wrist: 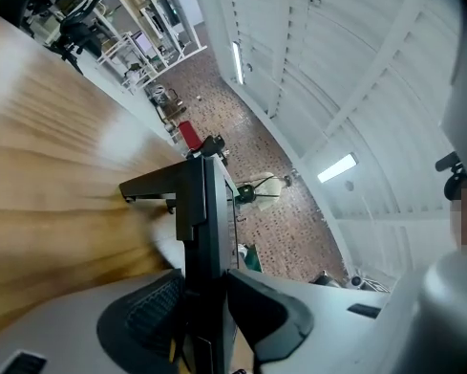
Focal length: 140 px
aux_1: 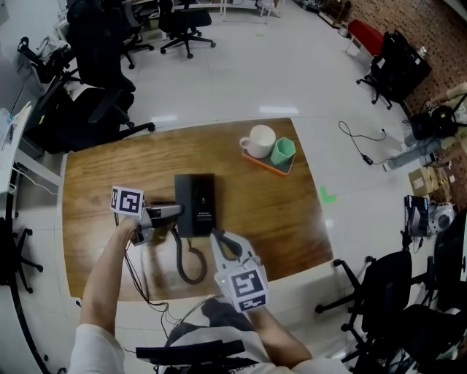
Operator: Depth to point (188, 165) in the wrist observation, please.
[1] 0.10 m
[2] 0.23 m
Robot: 1
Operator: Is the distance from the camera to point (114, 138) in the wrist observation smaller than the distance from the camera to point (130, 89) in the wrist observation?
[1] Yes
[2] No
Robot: 1
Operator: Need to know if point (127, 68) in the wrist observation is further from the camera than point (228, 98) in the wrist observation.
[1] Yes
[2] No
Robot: 2
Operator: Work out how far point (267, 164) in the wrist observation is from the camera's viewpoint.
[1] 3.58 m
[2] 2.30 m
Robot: 1
